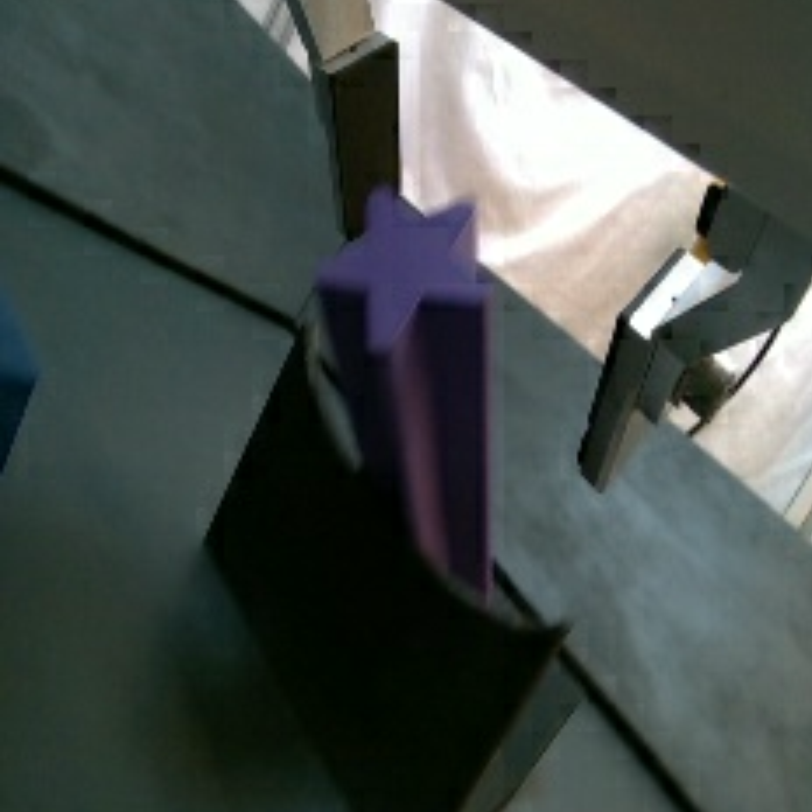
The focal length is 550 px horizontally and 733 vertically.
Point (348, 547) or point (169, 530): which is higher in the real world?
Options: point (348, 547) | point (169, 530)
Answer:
point (348, 547)
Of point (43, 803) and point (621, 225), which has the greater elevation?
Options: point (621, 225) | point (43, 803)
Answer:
point (621, 225)
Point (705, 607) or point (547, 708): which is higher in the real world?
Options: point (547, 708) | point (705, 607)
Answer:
point (705, 607)
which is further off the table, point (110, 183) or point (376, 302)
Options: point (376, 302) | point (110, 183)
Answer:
point (376, 302)
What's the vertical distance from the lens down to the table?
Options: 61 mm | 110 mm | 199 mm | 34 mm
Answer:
110 mm
